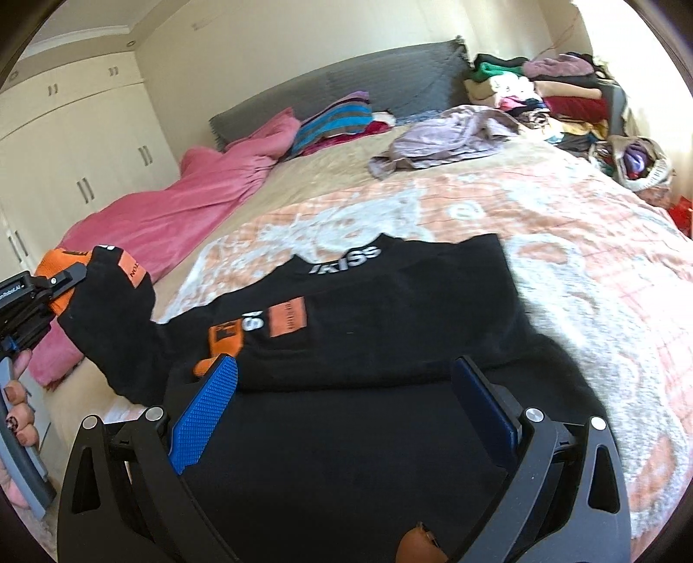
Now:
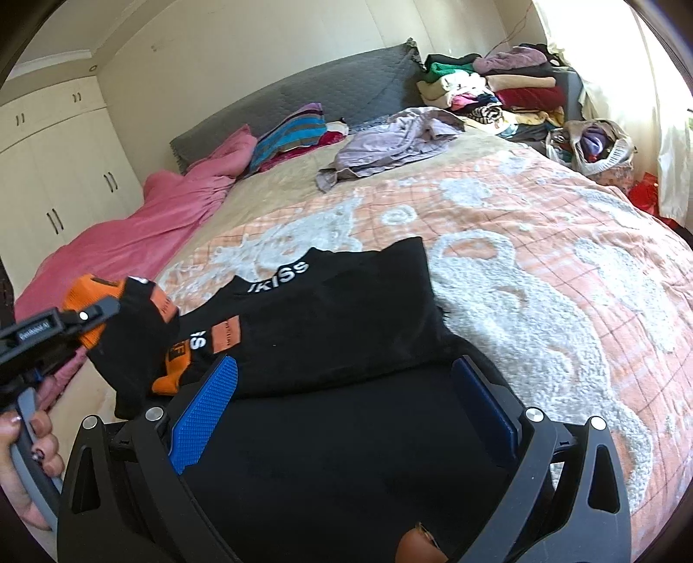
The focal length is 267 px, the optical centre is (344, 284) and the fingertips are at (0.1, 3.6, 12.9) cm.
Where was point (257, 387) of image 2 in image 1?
[330, 377]
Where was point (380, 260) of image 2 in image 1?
[459, 252]
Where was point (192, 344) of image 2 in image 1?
[245, 324]
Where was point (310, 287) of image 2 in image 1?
[385, 274]
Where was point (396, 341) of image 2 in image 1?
[488, 337]
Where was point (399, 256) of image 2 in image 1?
[478, 251]
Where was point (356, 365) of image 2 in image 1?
[447, 360]
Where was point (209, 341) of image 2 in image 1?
[267, 323]
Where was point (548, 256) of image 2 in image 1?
[612, 268]
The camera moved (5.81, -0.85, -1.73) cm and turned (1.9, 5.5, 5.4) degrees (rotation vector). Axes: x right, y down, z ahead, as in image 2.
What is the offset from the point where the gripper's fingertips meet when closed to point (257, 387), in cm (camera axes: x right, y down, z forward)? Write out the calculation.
Same point in image 1: (330, 377)
Lens distortion: too large to triangulate
Depth ≈ 22.3 cm
Right of the camera ≈ -8.0 cm
Down from the camera ≈ 9.5 cm
From the fingertips = (right, down, depth) − fingertips = (-8.0, 9.5, 22.3) − (0.1, 3.6, 12.9) = (-8.1, 5.9, 9.4) cm
If I closed now, would that point be between the fingertips? no
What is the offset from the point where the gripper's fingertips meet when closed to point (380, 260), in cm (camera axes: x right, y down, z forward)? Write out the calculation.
Same point in image 1: (459, 252)
Lens distortion: too large to triangulate
Depth ≈ 30.7 cm
Right of the camera = (x − centre x) × depth ÷ focal length = (380 − 344) × 30.7 ÷ 267 = 4.1 cm
Down from the camera = (y − centre y) × depth ÷ focal length = (260 − 284) × 30.7 ÷ 267 = -2.8 cm
From the fingertips = (right, down, depth) − fingertips = (4.1, -2.8, 30.7) − (0.1, 3.6, 12.9) = (4.0, -6.4, 17.8) cm
If I closed now, would that point be between the fingertips? no
